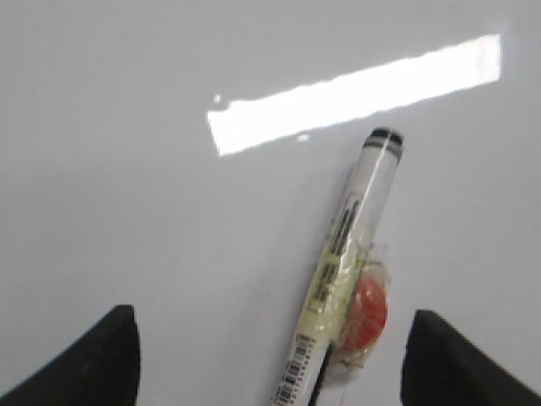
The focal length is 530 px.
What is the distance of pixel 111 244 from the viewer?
21.3 centimetres

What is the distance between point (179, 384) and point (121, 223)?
6.6cm

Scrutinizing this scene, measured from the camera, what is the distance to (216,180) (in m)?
0.22

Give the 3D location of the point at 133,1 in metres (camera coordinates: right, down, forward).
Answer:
(-0.059, -0.087, 0.232)

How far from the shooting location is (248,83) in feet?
0.75

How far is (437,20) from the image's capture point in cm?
23.7

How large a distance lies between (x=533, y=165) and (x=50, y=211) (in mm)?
199

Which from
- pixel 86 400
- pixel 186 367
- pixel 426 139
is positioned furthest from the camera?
pixel 426 139

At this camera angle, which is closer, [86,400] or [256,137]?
[86,400]

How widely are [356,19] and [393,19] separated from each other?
16mm

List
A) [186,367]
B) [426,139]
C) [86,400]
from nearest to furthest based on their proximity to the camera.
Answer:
[86,400] → [186,367] → [426,139]

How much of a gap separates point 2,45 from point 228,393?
17.0 centimetres

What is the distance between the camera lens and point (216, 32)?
0.23 metres

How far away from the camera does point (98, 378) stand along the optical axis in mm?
90

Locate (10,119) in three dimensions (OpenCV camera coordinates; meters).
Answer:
(-0.106, -0.034, 0.221)

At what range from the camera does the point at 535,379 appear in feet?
0.69

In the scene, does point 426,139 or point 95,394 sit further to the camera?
point 426,139

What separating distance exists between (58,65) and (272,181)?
102 mm

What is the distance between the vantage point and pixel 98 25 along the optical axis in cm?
23.0

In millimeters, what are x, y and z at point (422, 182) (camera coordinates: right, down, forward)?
(63, -9, 223)

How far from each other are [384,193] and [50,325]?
0.448 ft

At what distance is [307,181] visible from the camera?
0.22m

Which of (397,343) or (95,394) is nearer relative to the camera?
(95,394)
